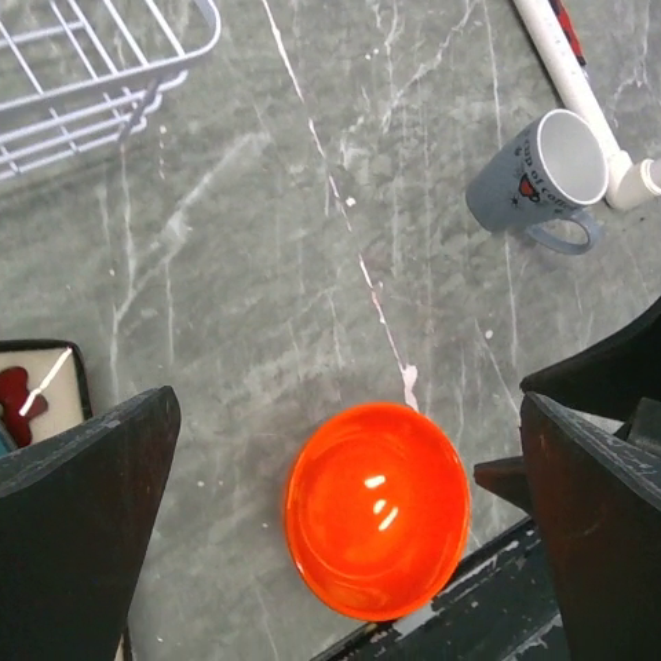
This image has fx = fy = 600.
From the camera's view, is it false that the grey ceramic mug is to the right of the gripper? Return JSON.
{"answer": "no"}
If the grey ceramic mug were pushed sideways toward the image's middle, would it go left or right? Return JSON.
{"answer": "left"}
